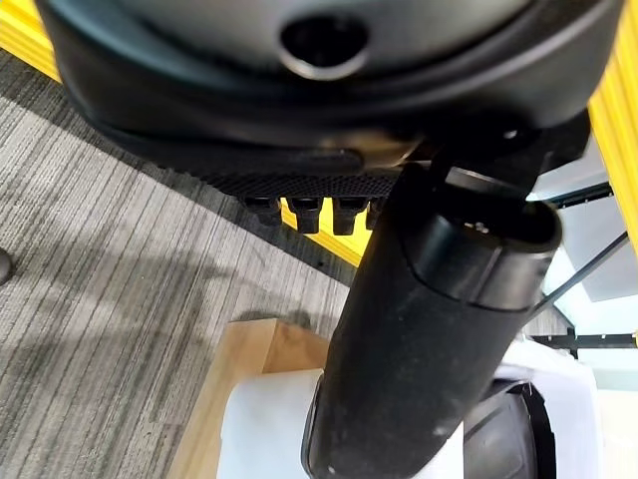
Pixel (554, 357) lies at roughly 13.9 inches from the camera.
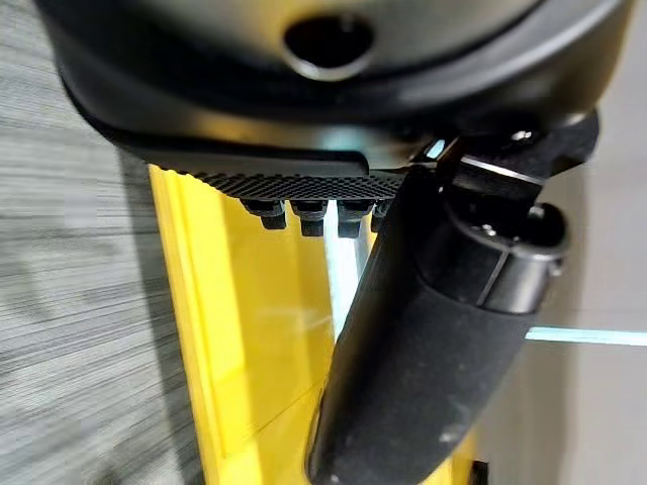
Pixel (33, 205) lies at roughly 20.1 inches from the camera.
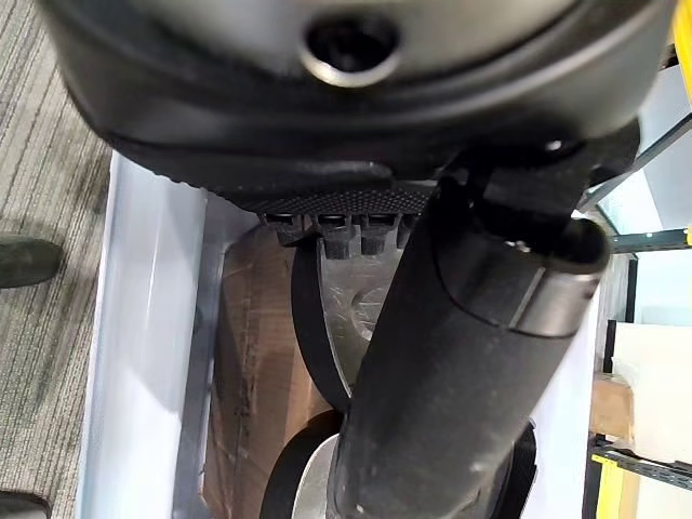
Pixel (137, 391) lies at roughly 5.4 inches from the camera.
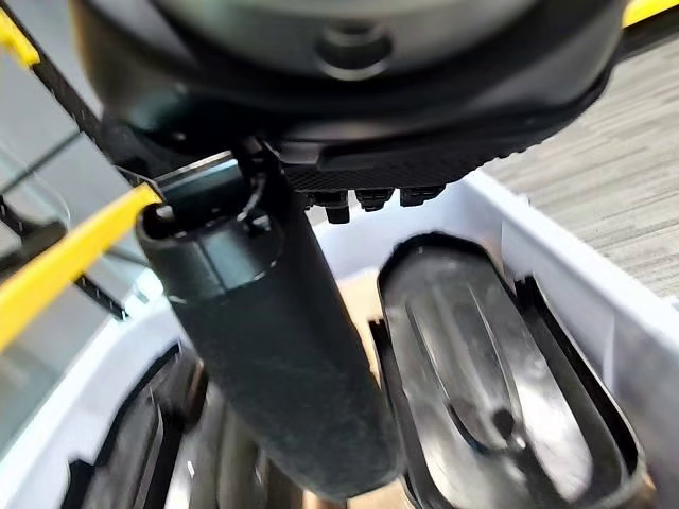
Pixel (352, 445) lies at roughly 3.3 inches from the camera.
